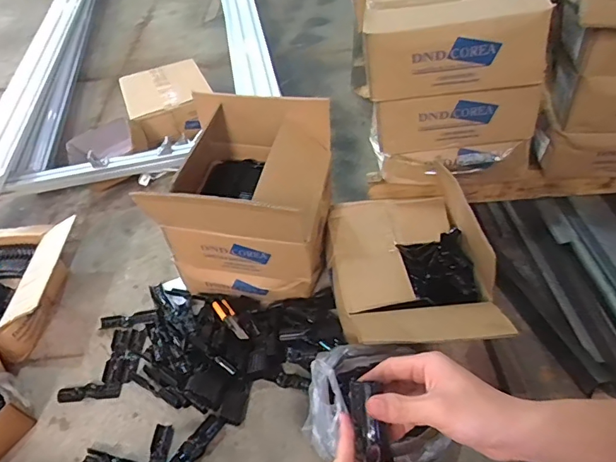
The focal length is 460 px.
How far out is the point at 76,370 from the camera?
1017 mm

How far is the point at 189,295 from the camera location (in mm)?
1120

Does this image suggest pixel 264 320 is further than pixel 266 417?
Yes

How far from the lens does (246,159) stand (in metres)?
1.094

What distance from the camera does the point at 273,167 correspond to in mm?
880

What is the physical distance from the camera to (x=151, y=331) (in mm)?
1061

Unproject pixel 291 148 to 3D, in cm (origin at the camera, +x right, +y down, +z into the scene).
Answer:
(-3.4, -16.9, 94.9)

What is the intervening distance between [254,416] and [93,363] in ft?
1.298

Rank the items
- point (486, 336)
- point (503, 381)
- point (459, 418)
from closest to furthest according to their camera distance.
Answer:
point (459, 418), point (486, 336), point (503, 381)

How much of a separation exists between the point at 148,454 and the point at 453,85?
90.6 cm

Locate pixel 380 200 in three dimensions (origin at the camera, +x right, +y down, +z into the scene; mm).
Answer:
(176, -74, 1132)

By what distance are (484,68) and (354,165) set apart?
2.017 feet

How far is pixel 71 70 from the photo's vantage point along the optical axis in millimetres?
1805

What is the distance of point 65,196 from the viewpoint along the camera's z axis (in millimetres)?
1457

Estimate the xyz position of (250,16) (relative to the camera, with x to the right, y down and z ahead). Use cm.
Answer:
(-21.7, -80.4, 174.3)

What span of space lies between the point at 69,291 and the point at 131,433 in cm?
45.1

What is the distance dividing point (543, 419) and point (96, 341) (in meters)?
0.964

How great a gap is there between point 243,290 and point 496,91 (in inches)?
26.03

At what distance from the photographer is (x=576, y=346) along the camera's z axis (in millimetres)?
935

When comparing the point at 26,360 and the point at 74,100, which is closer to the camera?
the point at 26,360

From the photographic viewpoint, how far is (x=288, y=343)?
0.977m

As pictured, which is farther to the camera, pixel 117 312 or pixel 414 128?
pixel 117 312

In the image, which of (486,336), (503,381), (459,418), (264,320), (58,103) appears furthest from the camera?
(58,103)
